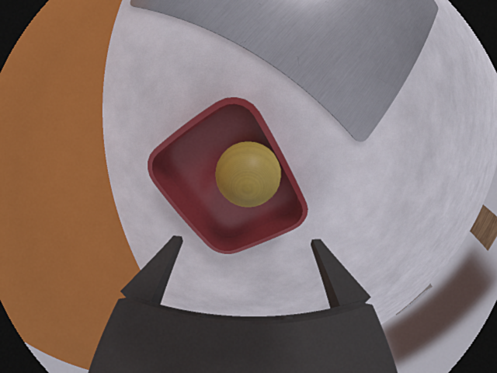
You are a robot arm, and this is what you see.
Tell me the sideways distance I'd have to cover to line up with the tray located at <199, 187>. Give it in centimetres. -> left 4.1
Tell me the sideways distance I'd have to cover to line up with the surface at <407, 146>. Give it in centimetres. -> right 16.7
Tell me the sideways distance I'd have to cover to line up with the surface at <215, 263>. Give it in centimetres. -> left 3.9
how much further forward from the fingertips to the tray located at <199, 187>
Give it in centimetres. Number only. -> 4.0
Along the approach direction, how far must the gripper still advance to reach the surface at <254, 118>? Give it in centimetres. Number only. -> 3.9
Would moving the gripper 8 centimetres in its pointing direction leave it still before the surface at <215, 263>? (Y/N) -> N.
